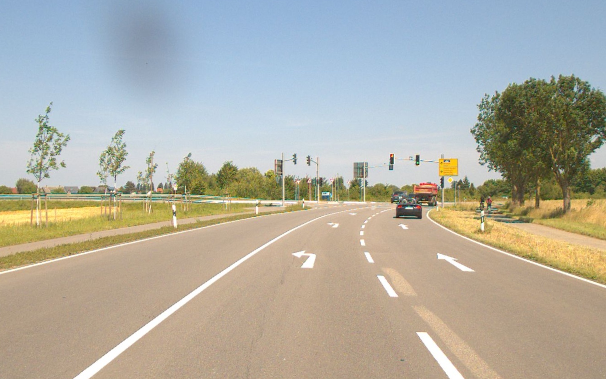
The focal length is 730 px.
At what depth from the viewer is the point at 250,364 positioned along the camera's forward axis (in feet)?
21.5

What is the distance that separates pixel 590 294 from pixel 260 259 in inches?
302

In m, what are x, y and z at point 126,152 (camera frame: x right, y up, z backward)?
(-11.21, 2.22, -46.26)

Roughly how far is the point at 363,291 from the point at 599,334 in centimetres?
422

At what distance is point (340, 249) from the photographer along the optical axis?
68.5ft

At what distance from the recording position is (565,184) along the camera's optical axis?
49.7 meters

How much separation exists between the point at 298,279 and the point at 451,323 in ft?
15.5

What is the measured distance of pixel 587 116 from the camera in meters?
48.9

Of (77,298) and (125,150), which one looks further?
(125,150)

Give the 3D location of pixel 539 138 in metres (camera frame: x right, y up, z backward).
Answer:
(16.03, 3.31, -50.35)

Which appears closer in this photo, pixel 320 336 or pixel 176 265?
pixel 320 336

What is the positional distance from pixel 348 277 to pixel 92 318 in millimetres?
6195

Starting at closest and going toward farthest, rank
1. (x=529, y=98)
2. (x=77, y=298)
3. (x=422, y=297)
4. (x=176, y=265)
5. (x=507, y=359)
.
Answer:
(x=507, y=359) < (x=77, y=298) < (x=422, y=297) < (x=176, y=265) < (x=529, y=98)

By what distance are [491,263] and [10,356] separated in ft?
42.6

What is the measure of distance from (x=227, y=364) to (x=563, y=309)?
18.7 feet

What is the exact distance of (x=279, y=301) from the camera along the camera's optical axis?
35.0 feet

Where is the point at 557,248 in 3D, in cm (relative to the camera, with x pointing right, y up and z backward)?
(755, -168, -2205)

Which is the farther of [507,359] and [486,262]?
[486,262]

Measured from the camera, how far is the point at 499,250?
71.9ft

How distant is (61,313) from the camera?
29.9 feet

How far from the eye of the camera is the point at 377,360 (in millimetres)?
6863

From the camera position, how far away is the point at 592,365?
6960 mm

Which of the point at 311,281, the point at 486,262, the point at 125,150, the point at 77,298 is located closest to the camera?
the point at 77,298
